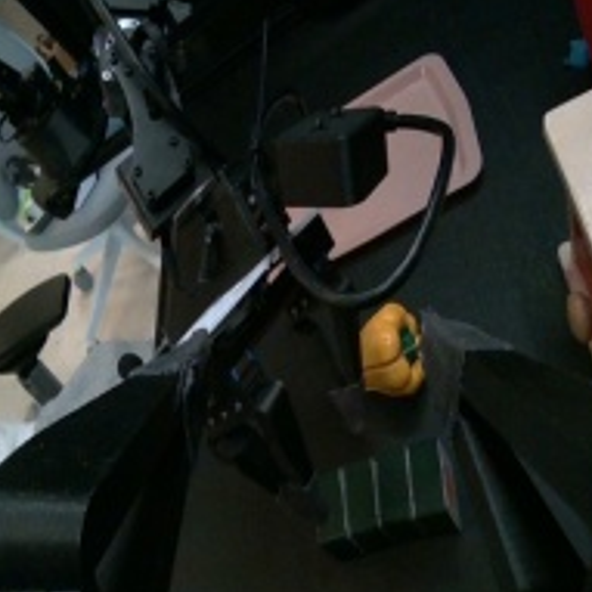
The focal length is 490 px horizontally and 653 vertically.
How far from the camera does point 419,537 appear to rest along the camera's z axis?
1.099 feet

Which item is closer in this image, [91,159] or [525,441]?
[525,441]

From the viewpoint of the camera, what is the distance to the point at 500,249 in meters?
0.40

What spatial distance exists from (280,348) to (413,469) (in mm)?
180

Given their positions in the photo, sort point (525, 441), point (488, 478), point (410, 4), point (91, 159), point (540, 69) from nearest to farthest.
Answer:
point (525, 441)
point (488, 478)
point (540, 69)
point (410, 4)
point (91, 159)

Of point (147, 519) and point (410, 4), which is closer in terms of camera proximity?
point (147, 519)

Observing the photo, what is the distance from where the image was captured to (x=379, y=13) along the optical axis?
643mm

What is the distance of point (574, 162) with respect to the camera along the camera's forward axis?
274mm

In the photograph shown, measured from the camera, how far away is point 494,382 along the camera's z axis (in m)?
0.10

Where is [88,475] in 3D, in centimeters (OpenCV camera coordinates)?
(-3.3, 2.2, 7.8)

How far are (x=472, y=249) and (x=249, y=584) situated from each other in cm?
27.6

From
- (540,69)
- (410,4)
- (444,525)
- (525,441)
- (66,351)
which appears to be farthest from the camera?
(66,351)

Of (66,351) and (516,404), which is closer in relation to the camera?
(516,404)

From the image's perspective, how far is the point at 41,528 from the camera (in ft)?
0.23

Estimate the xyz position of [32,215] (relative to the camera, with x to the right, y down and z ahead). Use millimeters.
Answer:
(-691, -159, 1264)

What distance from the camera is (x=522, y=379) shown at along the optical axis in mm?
100

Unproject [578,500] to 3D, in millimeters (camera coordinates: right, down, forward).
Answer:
(46, 25, 79)

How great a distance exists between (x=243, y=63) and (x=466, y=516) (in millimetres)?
615

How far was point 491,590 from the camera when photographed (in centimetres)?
30.3

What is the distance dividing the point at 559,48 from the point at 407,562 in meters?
0.39

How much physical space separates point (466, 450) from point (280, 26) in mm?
725

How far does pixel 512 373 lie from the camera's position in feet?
0.34

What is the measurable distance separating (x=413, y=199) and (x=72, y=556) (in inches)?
17.05
